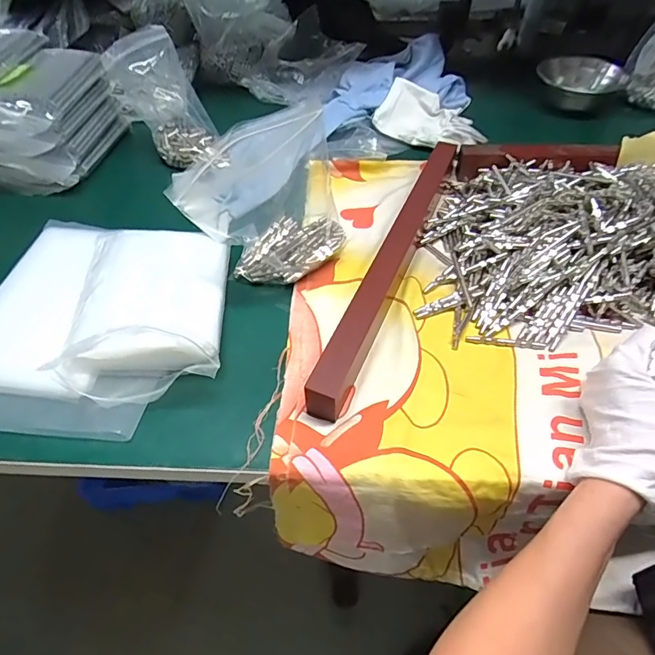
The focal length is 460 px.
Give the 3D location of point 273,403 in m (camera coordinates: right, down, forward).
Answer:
(-0.044, 0.062, 0.376)

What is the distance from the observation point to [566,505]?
297 mm

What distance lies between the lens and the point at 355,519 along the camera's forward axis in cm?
35.9

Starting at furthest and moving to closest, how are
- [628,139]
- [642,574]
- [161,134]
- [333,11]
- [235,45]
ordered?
[333,11] > [235,45] > [161,134] > [628,139] > [642,574]

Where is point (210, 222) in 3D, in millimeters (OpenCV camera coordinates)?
(-133, -120, 526)

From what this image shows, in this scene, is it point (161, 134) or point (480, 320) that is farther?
point (161, 134)

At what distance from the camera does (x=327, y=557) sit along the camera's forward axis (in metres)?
0.422

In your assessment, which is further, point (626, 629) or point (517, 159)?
point (517, 159)

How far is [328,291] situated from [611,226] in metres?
0.272

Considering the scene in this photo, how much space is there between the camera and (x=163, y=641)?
3.040 ft

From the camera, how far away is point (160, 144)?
24.09 inches

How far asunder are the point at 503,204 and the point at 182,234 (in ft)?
1.101

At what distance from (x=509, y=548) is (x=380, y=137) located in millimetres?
522

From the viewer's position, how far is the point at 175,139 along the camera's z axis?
62.2 cm

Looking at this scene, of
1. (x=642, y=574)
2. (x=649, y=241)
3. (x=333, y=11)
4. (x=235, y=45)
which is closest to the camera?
(x=642, y=574)

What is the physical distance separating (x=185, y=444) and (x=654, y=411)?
32.7 centimetres

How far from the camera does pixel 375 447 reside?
1.129 feet

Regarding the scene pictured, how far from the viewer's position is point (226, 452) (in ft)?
1.161

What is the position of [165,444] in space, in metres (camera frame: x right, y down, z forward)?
(-0.126, 0.091, 0.358)

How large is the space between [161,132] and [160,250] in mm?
250

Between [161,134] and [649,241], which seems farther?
[161,134]

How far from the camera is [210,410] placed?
1.250 feet

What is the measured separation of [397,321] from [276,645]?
2.875 feet
